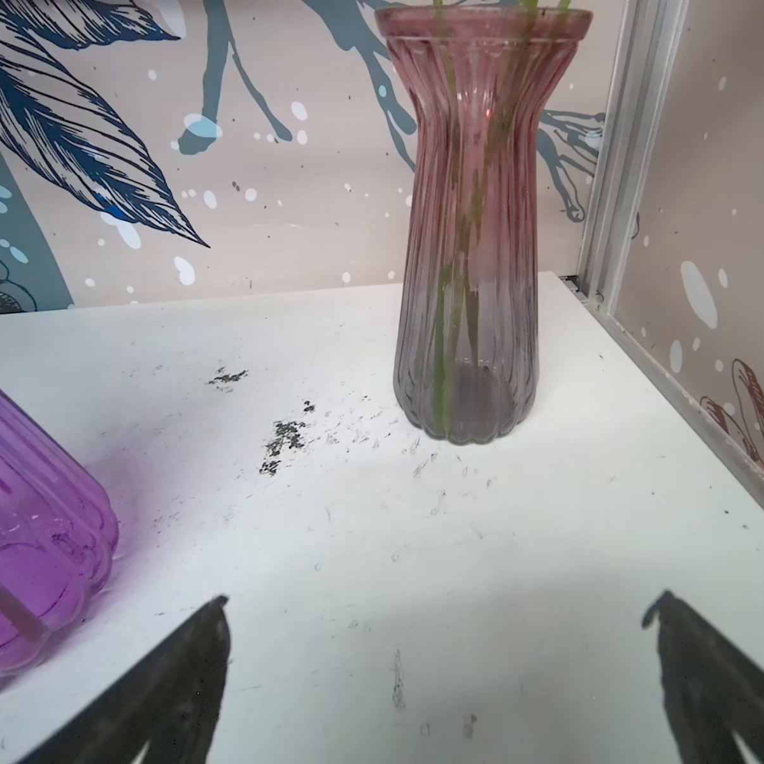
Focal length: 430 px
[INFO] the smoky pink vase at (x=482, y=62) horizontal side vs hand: right
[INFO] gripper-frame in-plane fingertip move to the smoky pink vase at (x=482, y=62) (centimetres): 1.8 right, then 11.6 up
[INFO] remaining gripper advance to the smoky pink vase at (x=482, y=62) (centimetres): 15.1
